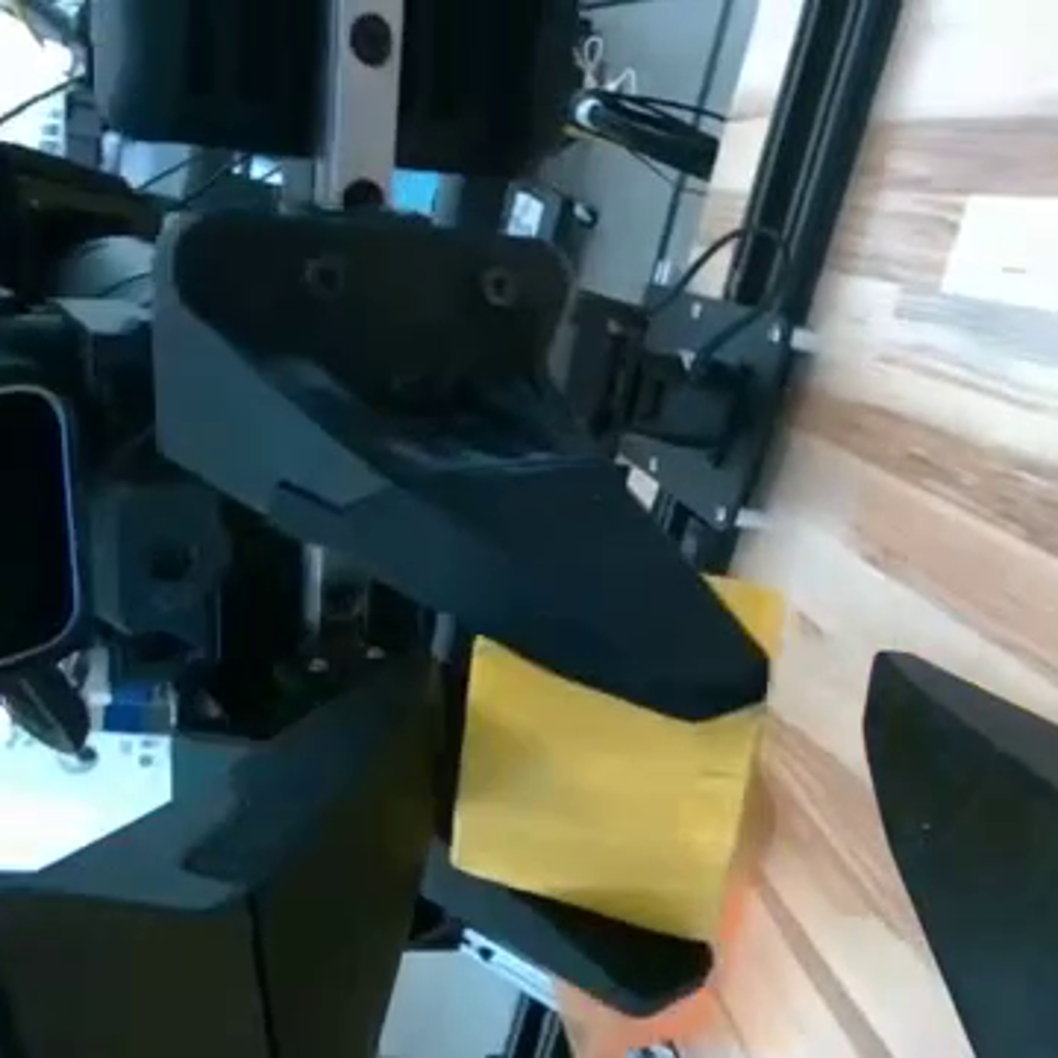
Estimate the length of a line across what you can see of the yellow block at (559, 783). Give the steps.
Real size ~ 3.0 cm
Edge pixels: (461, 760), (739, 826)
Size in the image = sqrt((739 - 461)**2 + (826 - 760)**2) = 286 px
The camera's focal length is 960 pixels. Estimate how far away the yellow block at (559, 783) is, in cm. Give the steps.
Distance from the camera = focal length * real size / size in the image = 960 * 3.0 / 286 = 10.1 cm
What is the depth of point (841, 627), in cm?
47.6
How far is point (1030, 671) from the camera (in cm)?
36.5
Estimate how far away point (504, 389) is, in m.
0.13
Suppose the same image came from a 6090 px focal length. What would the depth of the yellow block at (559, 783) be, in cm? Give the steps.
Distance from the camera = focal length * real size / size in the image = 6090 * 3.0 / 286 = 63.9 cm
